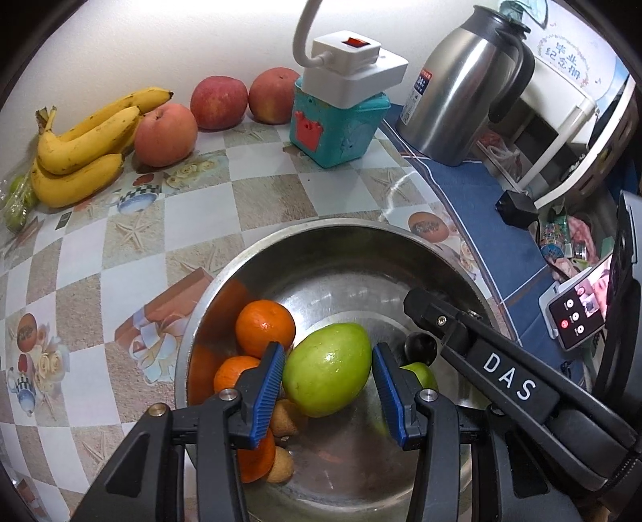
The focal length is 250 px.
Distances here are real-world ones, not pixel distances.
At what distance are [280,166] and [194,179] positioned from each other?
0.09 metres

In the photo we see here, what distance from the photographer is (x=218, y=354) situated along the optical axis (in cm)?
13.6

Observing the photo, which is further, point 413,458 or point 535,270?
point 535,270

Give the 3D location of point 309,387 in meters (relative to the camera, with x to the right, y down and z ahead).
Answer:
(-0.007, 0.046, 0.101)

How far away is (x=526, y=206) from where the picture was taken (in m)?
0.27

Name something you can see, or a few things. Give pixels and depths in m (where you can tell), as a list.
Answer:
- white power strip (353, 68)
- black charger (515, 206): 0.265 m
- large green fruit (327, 369): 0.104 m
- steel bowl (321, 237): 0.172 m
- phone (573, 317)
- teal box (341, 124): 0.190 m

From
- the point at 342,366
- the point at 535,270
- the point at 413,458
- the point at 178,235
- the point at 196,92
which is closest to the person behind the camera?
the point at 342,366

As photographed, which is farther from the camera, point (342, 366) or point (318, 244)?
point (318, 244)

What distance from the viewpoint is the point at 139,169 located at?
0.651 feet

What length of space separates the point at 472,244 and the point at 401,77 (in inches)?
8.04

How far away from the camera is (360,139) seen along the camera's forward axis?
0.23 metres

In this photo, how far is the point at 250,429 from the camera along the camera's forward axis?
0.211ft

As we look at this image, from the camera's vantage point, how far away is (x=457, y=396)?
0.551ft

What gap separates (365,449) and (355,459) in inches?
0.40

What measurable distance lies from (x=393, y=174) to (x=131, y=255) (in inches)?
11.17

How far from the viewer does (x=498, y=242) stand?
26.5 cm

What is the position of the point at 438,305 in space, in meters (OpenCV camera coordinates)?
(0.062, 0.013, 0.125)

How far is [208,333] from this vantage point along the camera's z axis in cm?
13.0
